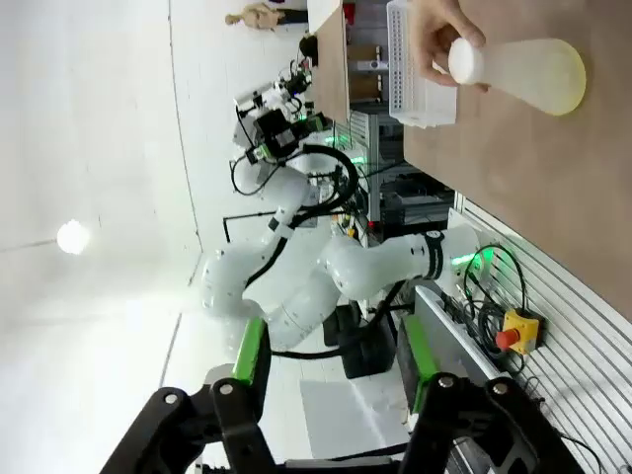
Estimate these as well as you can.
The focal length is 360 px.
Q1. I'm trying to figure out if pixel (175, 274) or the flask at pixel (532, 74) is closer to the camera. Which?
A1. The flask at pixel (532, 74).

